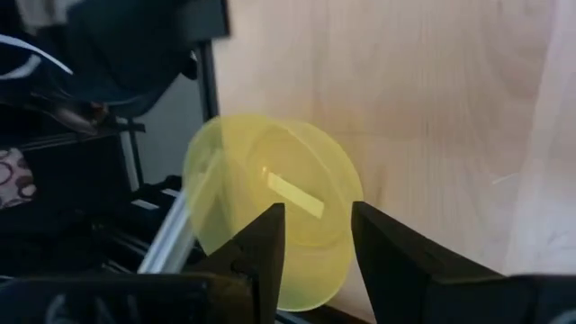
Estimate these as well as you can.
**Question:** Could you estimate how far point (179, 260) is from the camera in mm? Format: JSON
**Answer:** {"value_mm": 216}

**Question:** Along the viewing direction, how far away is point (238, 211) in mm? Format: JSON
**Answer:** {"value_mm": 237}

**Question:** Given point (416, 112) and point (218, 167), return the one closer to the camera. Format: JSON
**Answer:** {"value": "point (416, 112)"}

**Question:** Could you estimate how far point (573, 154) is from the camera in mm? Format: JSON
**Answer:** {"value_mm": 114}

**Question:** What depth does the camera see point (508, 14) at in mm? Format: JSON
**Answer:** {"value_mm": 115}

